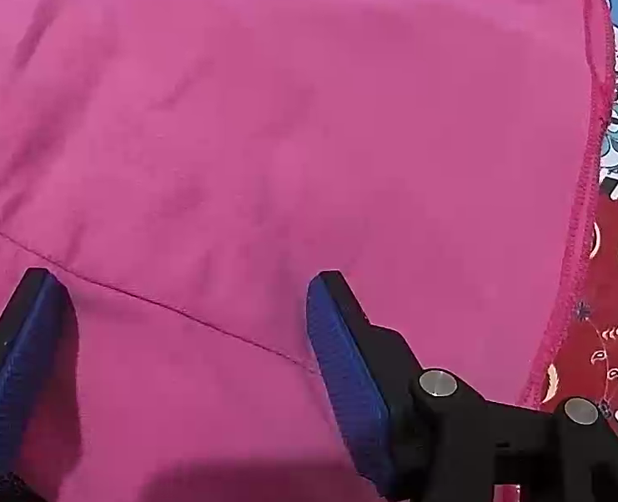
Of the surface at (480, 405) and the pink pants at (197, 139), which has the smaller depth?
the surface at (480, 405)
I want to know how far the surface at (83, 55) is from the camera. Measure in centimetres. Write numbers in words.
thirteen centimetres
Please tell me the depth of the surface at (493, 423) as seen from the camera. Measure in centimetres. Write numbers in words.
eight centimetres
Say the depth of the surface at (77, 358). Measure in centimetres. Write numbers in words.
eleven centimetres
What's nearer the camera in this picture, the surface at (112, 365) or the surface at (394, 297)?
the surface at (112, 365)
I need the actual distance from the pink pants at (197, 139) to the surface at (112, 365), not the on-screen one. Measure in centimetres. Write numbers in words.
six centimetres
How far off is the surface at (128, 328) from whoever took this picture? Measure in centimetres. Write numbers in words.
eleven centimetres
